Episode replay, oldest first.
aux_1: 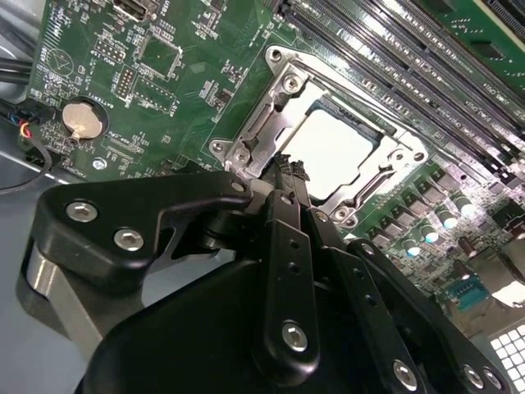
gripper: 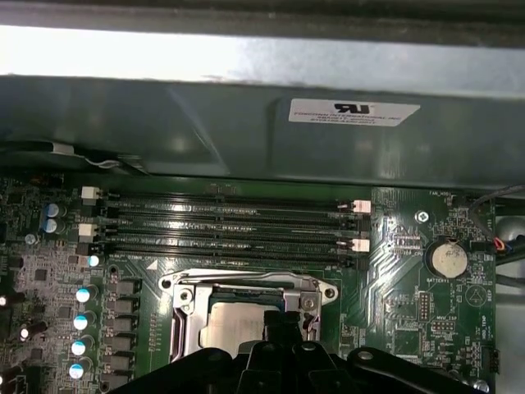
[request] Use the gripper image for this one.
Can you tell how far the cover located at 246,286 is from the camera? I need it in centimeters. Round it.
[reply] Around 18 centimetres.
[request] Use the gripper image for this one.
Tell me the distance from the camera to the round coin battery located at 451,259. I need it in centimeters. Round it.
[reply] I'd say 18 centimetres.
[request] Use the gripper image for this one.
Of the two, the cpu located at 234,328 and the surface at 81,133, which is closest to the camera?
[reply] Should be the surface at 81,133.
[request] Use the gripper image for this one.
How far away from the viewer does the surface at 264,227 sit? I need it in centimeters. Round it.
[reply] It's roughly 19 centimetres from the lens.
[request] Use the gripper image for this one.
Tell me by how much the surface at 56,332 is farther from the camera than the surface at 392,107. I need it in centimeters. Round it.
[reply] By about 11 centimetres.
